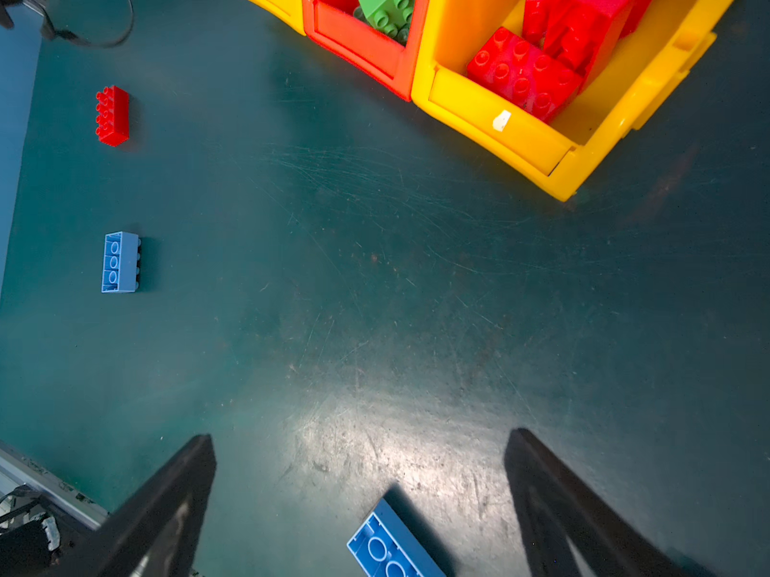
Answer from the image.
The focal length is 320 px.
Q1. Suppose the blue lego located at (389, 554) gets towed away from the red lego located at (511, 67). Which side of the blue lego located at (389, 554) is at the back, left or right?
A. left B. right
A1. B

Q2. Horizontally speaking, is the red lego located at (511, 67) between the blue lego located at (389, 554) and the left edge of the image?
A. yes B. no
A2. B

Q3. Sliding a ruler held flat across the picture from its top edge downward, which of the blue lego located at (389, 554) or the red lego located at (511, 67) does the ruler reach first?
A. the red lego B. the blue lego
A3. A

Q4. If the robot collected items in top-down order as shown in the photo, which of the blue lego located at (389, 554) or the red lego located at (511, 67) would be collected later?
A. the blue lego B. the red lego
A4. A

